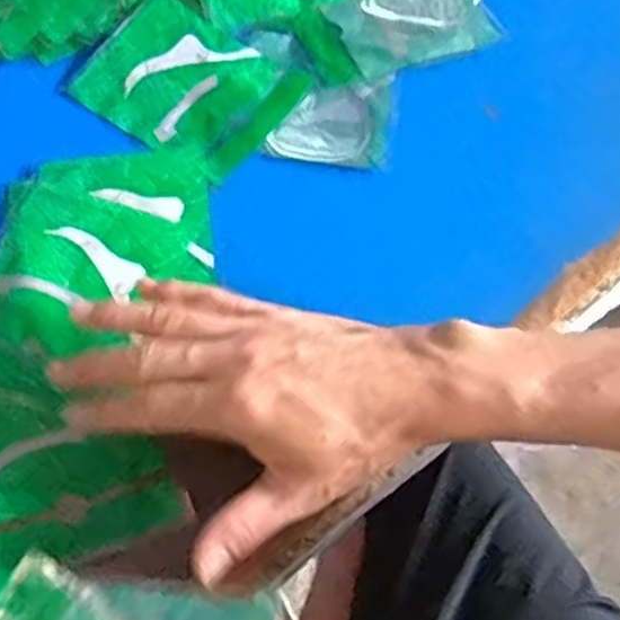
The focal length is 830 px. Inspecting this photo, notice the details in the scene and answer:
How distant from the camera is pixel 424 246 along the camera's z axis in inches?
19.31

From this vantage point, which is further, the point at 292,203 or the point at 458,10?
the point at 458,10

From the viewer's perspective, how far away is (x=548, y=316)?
0.48 meters

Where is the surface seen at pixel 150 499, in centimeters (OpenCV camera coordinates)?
(-7.8, 9.3, 39.9)

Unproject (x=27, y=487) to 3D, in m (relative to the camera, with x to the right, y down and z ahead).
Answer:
(-0.137, 0.086, 0.392)

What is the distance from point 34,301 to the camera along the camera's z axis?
44.1cm

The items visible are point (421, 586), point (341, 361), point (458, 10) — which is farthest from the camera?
point (421, 586)

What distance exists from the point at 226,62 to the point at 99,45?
84 mm

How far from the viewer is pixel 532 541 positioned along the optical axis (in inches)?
25.24

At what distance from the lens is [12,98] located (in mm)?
527

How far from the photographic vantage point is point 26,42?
1.764 ft

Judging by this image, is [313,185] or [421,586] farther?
[421,586]

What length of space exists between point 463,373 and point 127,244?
0.21 meters

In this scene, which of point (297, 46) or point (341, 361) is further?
point (297, 46)

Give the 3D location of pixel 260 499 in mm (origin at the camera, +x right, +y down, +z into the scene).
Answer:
(-21, 82, 357)

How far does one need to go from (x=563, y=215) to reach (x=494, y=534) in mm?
259

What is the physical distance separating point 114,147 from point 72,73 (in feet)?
0.22

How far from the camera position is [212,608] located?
1.108 ft

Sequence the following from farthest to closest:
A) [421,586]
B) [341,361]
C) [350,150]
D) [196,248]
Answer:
1. [421,586]
2. [350,150]
3. [196,248]
4. [341,361]

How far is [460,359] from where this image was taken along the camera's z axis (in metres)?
0.37

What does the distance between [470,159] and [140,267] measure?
8.52 inches

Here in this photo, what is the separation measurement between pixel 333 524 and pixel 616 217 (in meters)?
0.25

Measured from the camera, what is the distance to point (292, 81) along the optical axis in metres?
0.54
